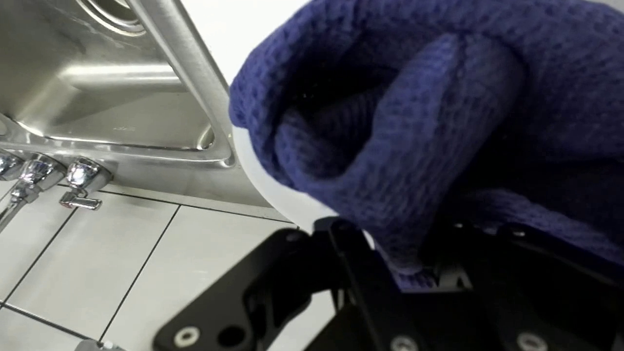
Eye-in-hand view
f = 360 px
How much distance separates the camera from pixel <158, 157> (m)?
roughly 0.402 m
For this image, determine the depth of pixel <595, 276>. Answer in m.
roughly 0.098 m
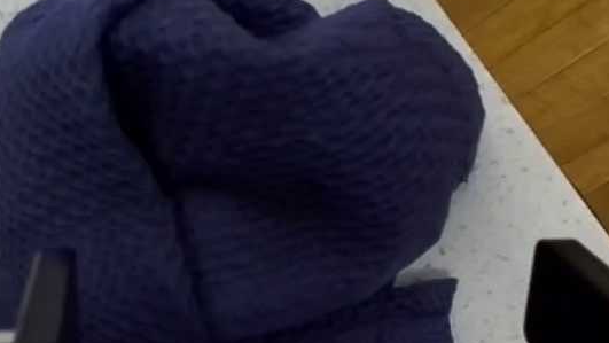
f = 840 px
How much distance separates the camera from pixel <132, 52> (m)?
roughly 0.196 m
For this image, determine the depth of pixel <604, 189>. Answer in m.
roughly 1.276 m
